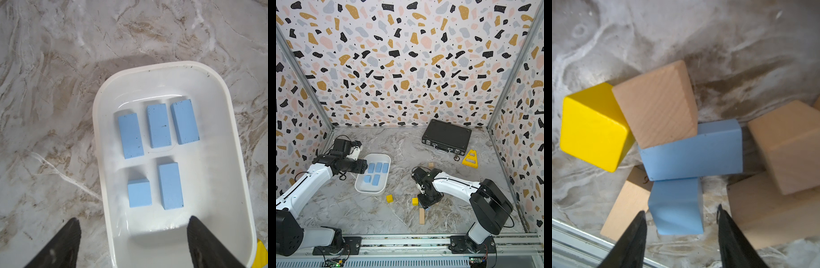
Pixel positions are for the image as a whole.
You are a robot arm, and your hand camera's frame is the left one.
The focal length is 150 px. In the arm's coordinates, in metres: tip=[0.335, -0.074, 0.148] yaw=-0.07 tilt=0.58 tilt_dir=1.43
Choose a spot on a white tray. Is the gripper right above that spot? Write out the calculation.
White tray: pixel (235, 162)
Where the gripper would land: (130, 187)
Offset right in the picture: about 0.123 m
Offset up in the picture: about 0.032 m
Picture right, in the arm's axes = (cos(yaw), sin(yaw)) = (cos(-0.07), sin(-0.07)) = (0.998, -0.070)
Picture up, in the arm's axes = (-sin(yaw), cos(yaw)) = (0.070, 0.998)
Move = offset right * picture right + offset up * picture up = 0.123 * (0.998, -0.070) + 0.032 * (0.070, 0.998) = (0.125, 0.023) m
Target = tip + move = (0.335, -0.074) + (0.125, 0.023) = (0.460, -0.051) m
Length of the move = sqrt(0.125^2 + 0.023^2) = 0.127 m
Lined up (within 0.02 m)? 0.127 >= 0.02, so no
